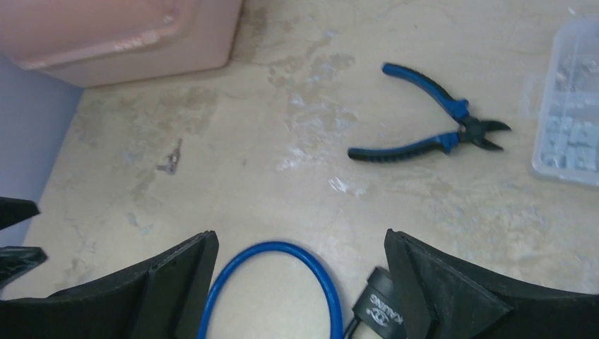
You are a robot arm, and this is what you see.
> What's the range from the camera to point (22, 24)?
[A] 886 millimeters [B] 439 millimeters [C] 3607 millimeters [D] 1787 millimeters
B
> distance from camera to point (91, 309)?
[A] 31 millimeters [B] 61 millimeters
B
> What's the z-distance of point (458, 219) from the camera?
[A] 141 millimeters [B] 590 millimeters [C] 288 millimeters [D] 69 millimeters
C
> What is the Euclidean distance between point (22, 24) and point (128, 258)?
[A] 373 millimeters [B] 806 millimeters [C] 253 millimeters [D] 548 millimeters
A
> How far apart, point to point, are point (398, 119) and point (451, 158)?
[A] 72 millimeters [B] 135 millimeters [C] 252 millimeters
A
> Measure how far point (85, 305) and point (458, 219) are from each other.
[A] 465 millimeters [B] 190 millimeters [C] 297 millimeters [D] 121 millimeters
C
